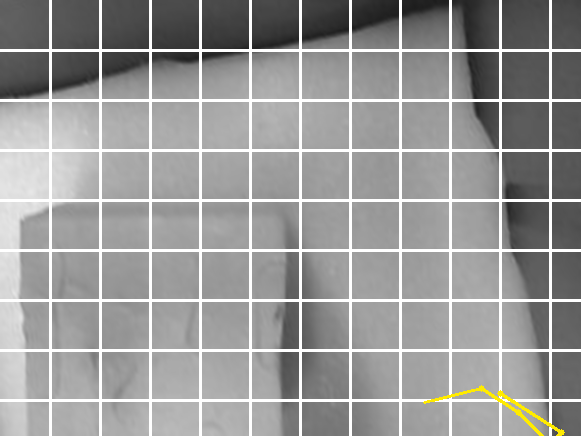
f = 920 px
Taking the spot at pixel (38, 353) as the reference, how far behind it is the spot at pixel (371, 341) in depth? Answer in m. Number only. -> 0.058
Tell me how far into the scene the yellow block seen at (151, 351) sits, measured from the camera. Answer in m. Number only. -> 0.203
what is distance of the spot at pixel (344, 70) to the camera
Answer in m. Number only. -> 0.255
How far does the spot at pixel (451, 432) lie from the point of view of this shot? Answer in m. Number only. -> 0.262
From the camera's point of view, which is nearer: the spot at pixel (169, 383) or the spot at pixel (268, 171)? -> spot at pixel (169, 383)
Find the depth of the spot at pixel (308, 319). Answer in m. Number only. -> 0.260
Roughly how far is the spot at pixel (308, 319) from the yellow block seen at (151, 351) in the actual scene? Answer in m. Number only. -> 0.067
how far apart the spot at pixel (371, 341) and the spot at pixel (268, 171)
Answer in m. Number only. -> 0.056
